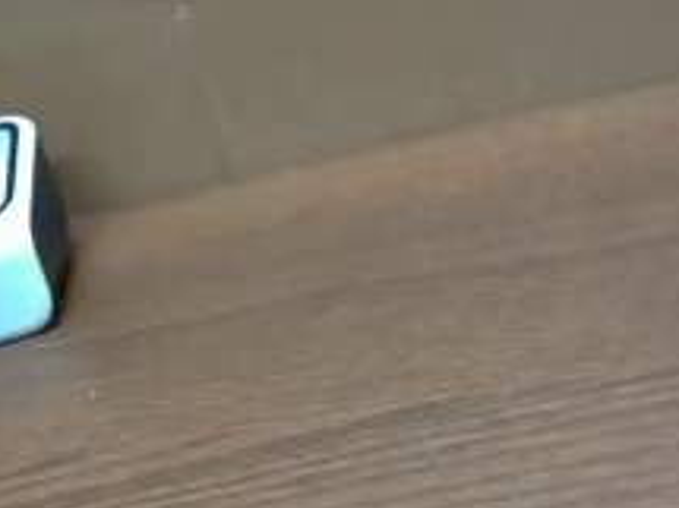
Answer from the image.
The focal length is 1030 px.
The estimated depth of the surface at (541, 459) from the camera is 367 mm.
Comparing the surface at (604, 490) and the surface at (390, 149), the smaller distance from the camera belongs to the surface at (604, 490).
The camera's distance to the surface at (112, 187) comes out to 657 mm.
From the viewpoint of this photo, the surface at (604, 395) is 387 mm away.
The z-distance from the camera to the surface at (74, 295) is 566 mm.
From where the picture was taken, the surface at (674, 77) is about 593 mm away.
